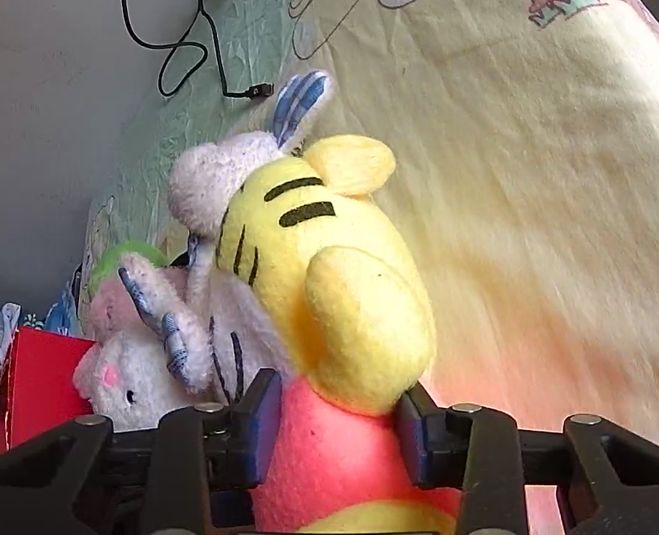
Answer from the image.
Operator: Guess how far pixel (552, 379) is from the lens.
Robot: about 0.170 metres
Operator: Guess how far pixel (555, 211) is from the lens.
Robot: about 0.182 metres
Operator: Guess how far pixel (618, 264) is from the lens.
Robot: about 0.158 metres
